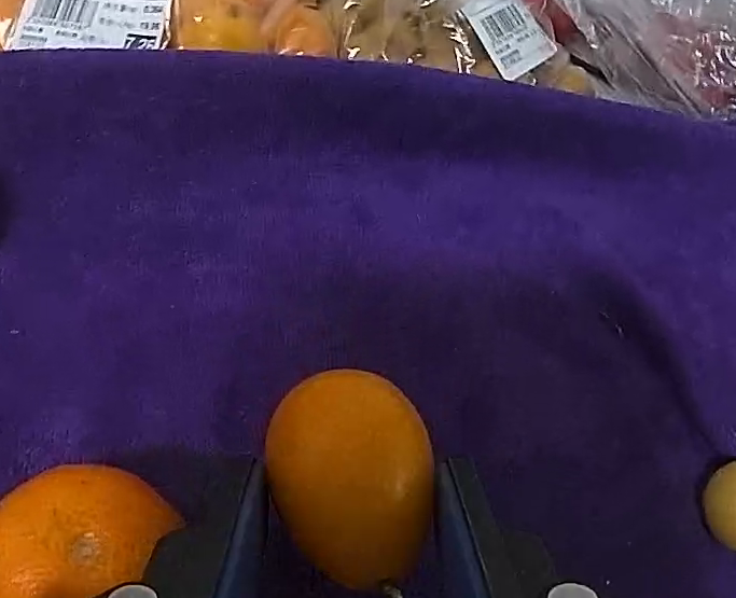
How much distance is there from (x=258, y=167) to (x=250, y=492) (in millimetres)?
116

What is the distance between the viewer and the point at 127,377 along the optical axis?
0.15 metres

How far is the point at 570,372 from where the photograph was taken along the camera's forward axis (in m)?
0.18

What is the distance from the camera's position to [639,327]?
0.20 meters

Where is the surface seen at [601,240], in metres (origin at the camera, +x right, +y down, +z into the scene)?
(0.081, -0.020, 0.219)

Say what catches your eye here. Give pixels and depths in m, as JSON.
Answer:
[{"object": "purple towel", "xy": [252, 227], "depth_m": 0.188}, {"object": "oval kumquat", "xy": [349, 474], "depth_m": 0.109}]

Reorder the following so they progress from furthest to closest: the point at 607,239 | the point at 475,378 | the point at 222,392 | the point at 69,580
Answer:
1. the point at 607,239
2. the point at 475,378
3. the point at 222,392
4. the point at 69,580

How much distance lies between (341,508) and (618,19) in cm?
24.0

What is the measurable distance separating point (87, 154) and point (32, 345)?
6.0cm

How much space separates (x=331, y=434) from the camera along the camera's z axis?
0.368 ft

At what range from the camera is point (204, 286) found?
171 mm

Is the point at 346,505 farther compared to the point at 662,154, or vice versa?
the point at 662,154

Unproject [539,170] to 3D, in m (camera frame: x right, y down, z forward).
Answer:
(0.060, -0.045, 0.224)

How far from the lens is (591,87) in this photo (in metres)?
0.25

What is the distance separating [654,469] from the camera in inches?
6.64

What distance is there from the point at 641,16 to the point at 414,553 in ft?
0.84

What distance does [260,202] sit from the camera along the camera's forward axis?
194mm

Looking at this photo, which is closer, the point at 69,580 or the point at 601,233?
the point at 69,580
